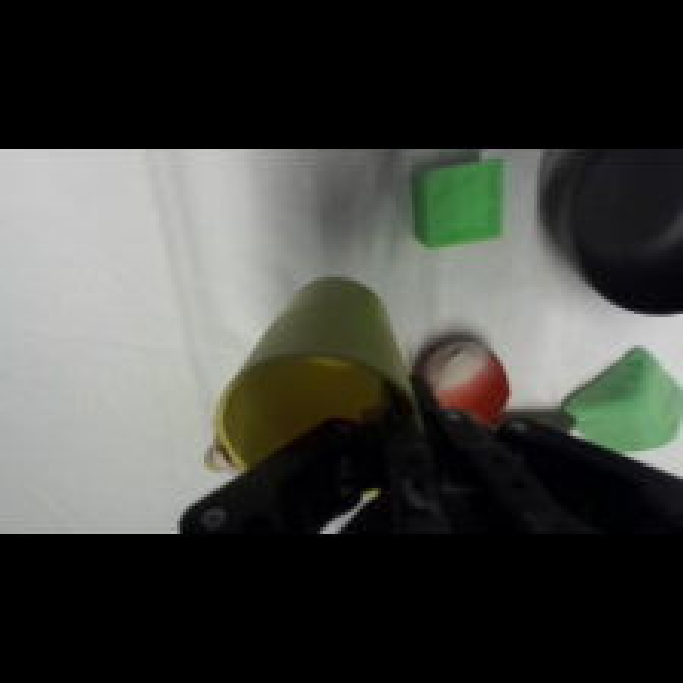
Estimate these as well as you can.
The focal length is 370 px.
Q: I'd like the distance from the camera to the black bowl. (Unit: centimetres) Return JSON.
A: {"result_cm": 31.9}
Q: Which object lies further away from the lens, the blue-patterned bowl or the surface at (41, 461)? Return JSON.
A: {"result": null}
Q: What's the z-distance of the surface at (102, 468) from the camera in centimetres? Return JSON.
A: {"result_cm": 41.8}
